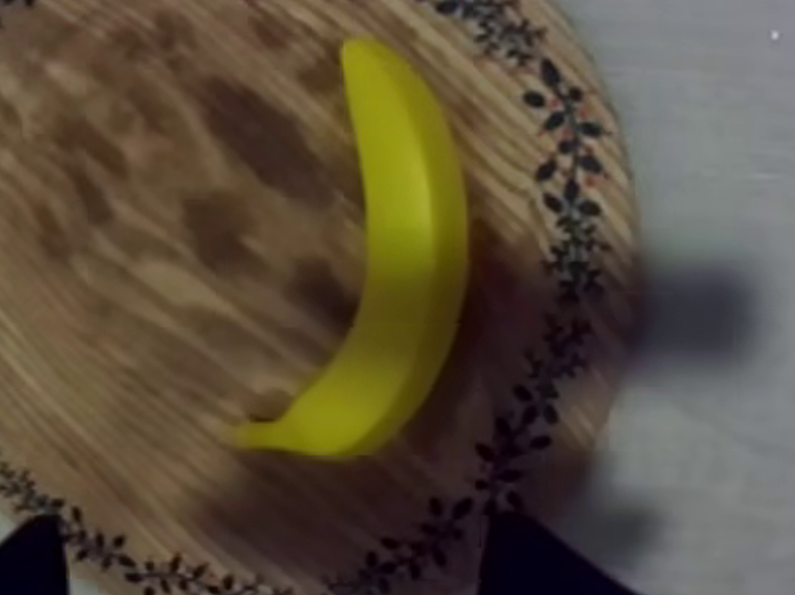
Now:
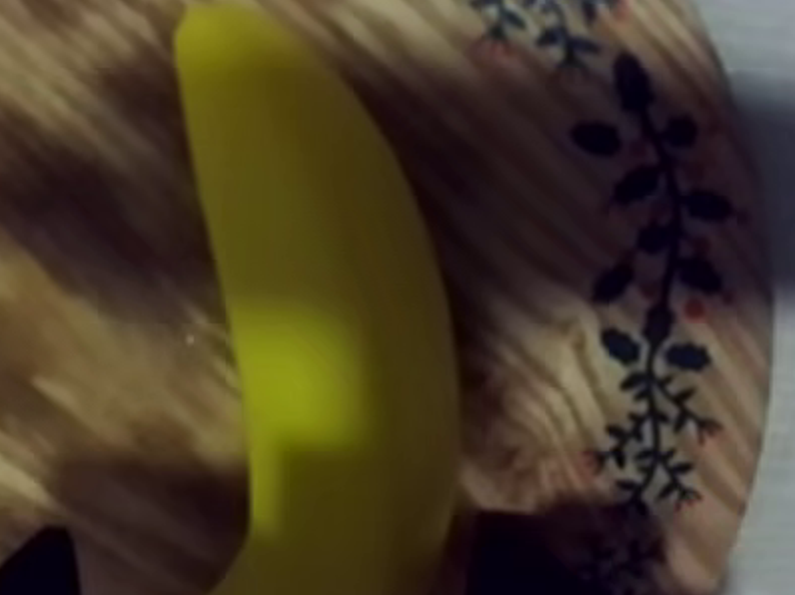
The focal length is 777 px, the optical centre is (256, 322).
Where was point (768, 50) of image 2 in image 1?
[639, 22]
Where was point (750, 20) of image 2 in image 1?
[628, 8]
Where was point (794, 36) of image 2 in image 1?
[653, 14]
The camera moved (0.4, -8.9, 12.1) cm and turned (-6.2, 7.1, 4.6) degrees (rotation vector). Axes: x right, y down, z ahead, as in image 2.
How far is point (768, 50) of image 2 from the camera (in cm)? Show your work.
In image 1: (639, 22)
Lens distortion: too large to triangulate
Estimated depth ≈ 10.6 cm
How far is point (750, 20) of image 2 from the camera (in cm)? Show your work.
In image 1: (628, 8)
Lens distortion: too large to triangulate
Estimated depth ≈ 10.5 cm
